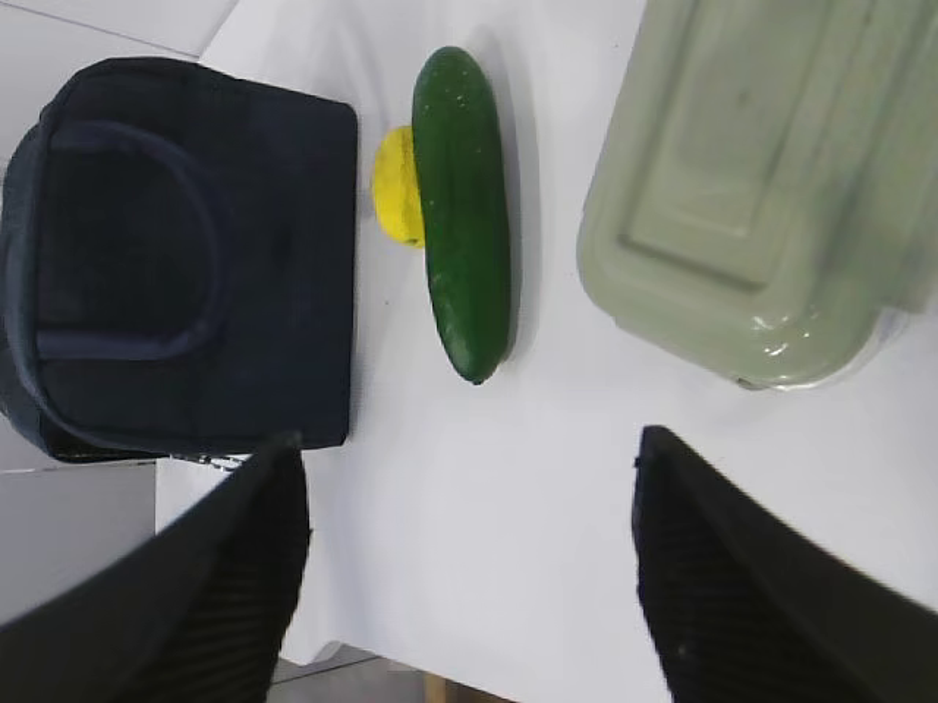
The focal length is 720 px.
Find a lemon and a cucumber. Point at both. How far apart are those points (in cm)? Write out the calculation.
Lemon: at (396, 191), depth ≈ 37.6 cm
Cucumber: at (458, 138), depth ≈ 34.7 cm
Offset across the image ≈ 3.8 cm
Depth offset = 37.6 - 34.7 = 2.9 cm
Total distance = √(offset across the image² + depth offset²) = √(3.8² + 2.9²) = 4.8 cm
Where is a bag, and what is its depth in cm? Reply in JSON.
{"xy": [178, 226], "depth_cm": 39.8}
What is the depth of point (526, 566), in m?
0.338
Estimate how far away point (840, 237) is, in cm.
17.3
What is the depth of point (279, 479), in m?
0.101
